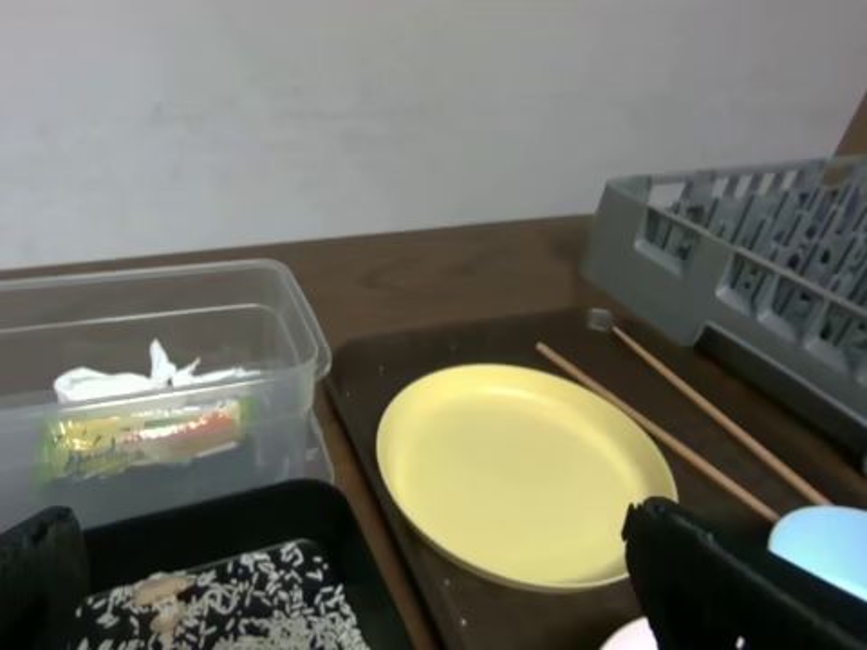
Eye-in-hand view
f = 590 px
[INFO] fingers-to-blue bowl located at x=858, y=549 vertical offset, gripper frame: Down 17.4cm
[INFO] approach-axis distance from the fingertips to the blue bowl: 15.8cm
[INFO] lateral gap from the jaws to the blue bowl: Right 27.3cm
